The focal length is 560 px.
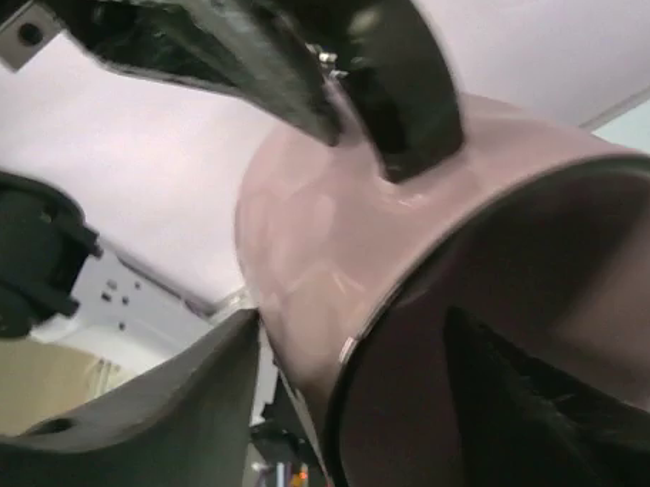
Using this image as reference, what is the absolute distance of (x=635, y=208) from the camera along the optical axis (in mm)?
120

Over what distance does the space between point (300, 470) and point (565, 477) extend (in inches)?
23.44

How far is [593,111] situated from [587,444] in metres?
0.702

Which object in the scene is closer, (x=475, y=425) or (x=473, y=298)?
(x=475, y=425)

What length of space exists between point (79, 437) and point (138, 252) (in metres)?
0.794

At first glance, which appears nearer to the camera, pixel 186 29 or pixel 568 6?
pixel 186 29

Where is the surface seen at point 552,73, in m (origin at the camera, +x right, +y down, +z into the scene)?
(0.263, -0.197, 0.633)

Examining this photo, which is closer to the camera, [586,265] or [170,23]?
[170,23]

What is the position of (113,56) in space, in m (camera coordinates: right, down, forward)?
(-0.052, -0.047, 0.142)

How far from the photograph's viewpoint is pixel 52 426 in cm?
7.4

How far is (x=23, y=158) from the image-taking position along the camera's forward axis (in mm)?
699

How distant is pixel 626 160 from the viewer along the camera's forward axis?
9.5 centimetres

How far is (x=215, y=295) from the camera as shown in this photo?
0.904m

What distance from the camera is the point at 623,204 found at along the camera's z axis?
0.121 metres

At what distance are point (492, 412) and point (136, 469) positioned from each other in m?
0.060

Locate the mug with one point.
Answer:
[324,237]

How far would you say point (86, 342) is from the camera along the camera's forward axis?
39.6 cm

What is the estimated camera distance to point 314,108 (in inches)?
4.12
